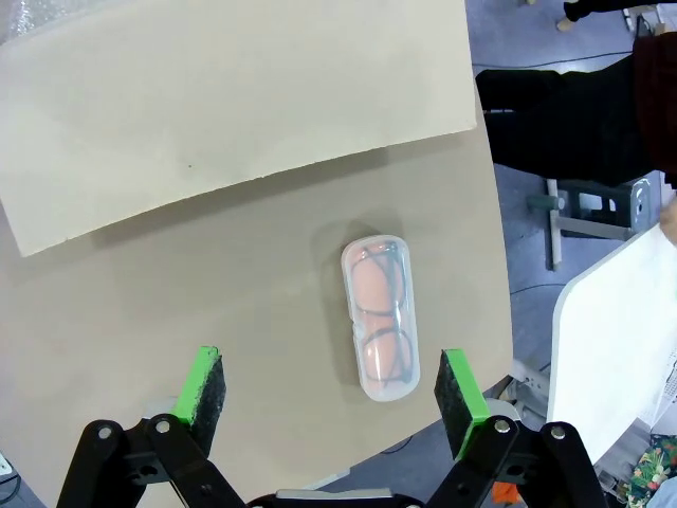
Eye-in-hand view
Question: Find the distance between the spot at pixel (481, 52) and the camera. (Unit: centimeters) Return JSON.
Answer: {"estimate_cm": 133.2}

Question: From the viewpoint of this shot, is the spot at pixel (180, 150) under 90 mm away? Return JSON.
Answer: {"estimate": false}

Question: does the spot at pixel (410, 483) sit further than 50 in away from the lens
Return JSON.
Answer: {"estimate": true}

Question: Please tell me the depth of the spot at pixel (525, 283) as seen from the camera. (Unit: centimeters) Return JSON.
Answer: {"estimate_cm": 158.0}

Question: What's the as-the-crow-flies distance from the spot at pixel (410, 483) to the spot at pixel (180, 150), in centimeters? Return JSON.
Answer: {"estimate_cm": 184.7}

